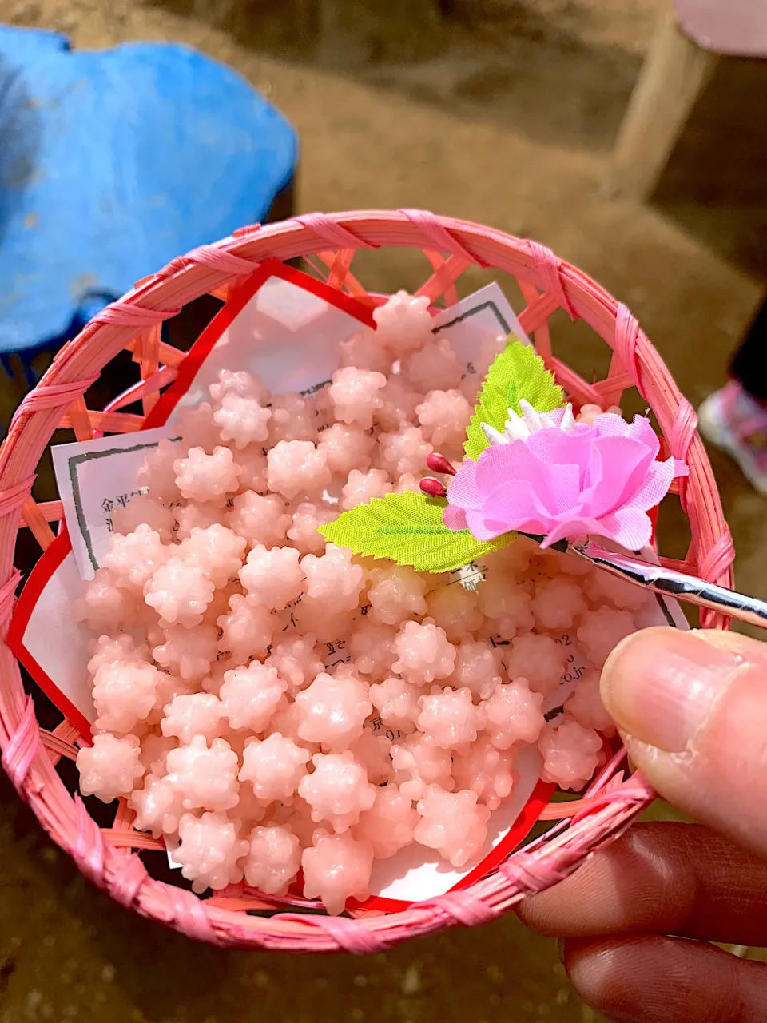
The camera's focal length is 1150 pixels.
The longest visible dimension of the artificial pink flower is 3.1 cm.
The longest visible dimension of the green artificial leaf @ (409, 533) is 2.7 cm.
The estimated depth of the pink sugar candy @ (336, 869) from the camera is 15.2 cm.
